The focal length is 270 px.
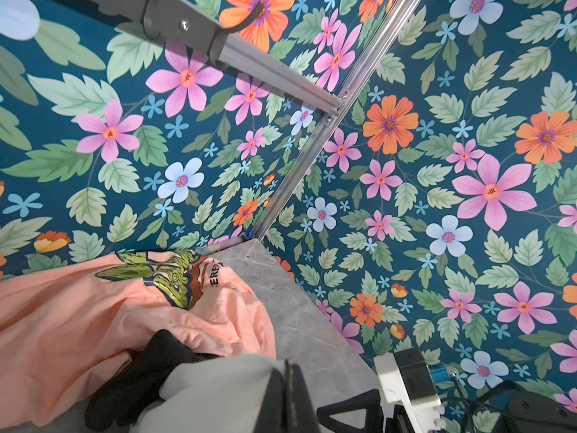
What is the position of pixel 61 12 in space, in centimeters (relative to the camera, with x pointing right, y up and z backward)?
(-18.4, 15.5, -22.5)

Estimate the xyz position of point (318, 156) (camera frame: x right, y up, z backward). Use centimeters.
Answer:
(8.0, 14.8, -72.5)

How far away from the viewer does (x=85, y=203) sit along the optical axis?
353 millimetres

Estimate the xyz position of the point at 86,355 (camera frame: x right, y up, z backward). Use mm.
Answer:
(-247, -159, -323)

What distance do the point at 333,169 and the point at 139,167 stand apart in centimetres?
46.5

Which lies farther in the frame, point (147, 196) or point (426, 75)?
point (426, 75)

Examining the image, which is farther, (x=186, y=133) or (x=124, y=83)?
(x=186, y=133)

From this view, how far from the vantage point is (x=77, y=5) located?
0.229 meters

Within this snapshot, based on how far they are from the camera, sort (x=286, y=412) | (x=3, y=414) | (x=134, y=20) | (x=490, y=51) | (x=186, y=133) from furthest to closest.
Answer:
1. (x=490, y=51)
2. (x=186, y=133)
3. (x=3, y=414)
4. (x=134, y=20)
5. (x=286, y=412)

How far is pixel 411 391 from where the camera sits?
0.771 feet

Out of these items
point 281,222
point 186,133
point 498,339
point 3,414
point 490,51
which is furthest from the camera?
point 281,222

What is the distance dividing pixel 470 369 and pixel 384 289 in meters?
0.247

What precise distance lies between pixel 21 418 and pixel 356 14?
70.9 centimetres

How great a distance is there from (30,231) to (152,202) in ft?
0.500

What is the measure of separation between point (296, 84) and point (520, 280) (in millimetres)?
573

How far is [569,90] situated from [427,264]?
38.1cm

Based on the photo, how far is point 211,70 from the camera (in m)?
0.363

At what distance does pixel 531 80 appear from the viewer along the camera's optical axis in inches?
19.50

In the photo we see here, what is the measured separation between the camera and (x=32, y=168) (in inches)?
11.13

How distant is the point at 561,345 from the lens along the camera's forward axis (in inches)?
20.56

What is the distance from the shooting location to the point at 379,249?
678mm

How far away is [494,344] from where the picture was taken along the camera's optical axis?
581 mm

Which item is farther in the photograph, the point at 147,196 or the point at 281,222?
the point at 281,222
